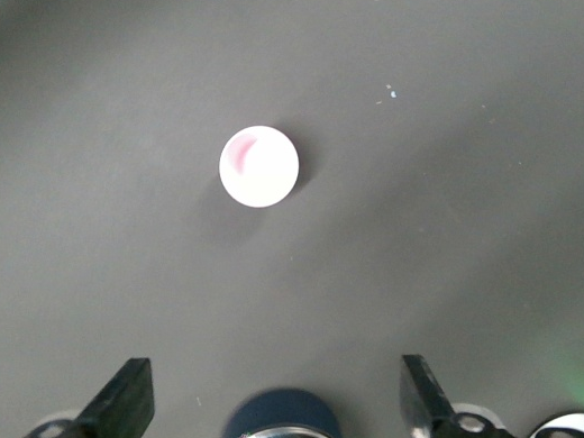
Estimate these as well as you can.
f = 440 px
| depth reading for the surface at (202, 121) | 19.4 inches. |
| depth reading for the surface at (448, 261) | 21.4 inches. |
| the surface at (162, 417) camera range | 21.8 inches. |
| depth at the surface at (581, 198) | 21.3 inches. |
| the surface at (349, 271) z distance from camera | 21.1 inches. |
| distance from camera to the surface at (475, 362) | 22.6 inches. |
| the surface at (400, 240) depth from viewpoint | 21.0 inches. |
| 3D distance between the surface at (349, 271) and the surface at (162, 417) | 11.9 inches. |
